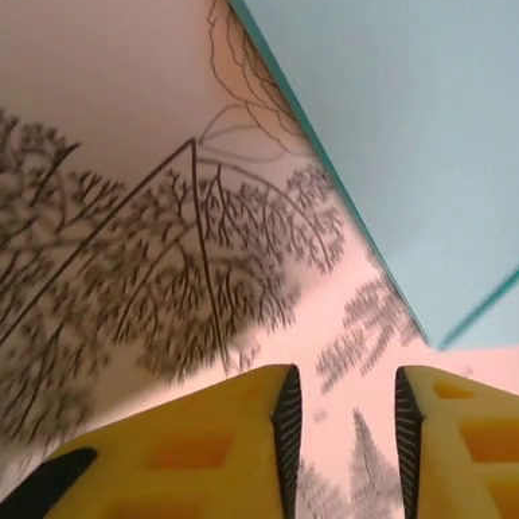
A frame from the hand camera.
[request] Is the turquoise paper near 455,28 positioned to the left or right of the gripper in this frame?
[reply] right
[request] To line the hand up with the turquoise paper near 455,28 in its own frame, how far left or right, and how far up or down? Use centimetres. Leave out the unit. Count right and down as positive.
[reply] 2.3, -5.6
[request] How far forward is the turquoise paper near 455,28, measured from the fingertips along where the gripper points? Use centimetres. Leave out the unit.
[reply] 4.5
